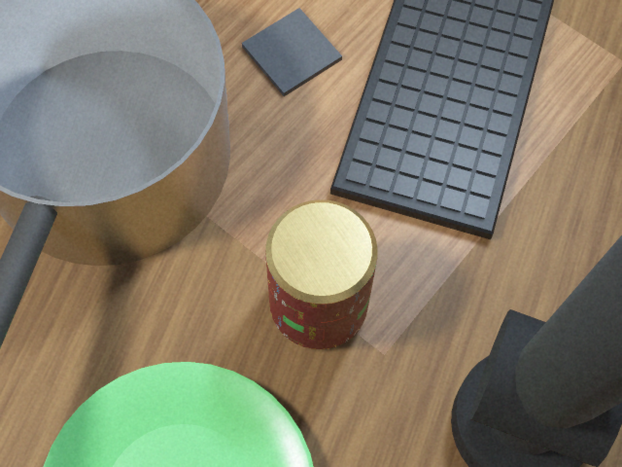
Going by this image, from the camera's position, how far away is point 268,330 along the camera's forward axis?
762mm

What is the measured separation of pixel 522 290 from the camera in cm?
77.7

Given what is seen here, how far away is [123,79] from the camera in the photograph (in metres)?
0.84

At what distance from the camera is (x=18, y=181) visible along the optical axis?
2.636 feet

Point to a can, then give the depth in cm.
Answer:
[320, 272], 66.3 cm

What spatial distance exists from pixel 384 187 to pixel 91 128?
0.789ft

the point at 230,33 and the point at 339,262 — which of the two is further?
the point at 230,33

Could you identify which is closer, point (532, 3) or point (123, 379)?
point (123, 379)

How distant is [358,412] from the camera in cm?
73.9

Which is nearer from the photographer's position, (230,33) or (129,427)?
(129,427)

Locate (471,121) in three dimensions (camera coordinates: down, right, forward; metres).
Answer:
(-0.090, 0.128, 0.814)

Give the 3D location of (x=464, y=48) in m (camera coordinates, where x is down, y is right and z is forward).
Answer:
(-0.153, 0.126, 0.841)

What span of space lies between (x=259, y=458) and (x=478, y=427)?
154 millimetres

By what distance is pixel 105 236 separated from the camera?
727mm

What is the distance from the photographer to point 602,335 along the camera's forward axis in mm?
422

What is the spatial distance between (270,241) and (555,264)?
0.24m

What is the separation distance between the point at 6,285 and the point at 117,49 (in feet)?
0.93

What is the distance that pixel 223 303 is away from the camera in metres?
0.77
